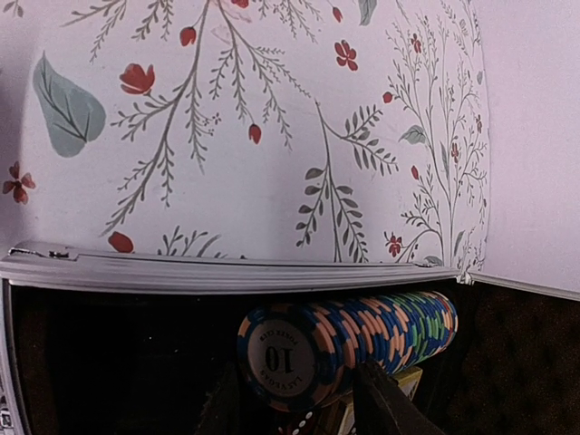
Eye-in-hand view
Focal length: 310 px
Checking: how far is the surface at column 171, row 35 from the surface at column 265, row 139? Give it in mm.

52

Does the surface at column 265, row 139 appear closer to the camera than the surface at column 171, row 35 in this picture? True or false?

false

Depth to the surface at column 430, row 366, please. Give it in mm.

151

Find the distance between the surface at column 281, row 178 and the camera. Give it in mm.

121

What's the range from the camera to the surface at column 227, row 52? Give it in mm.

102

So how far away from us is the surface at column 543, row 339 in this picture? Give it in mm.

120

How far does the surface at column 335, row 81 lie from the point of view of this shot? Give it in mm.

135

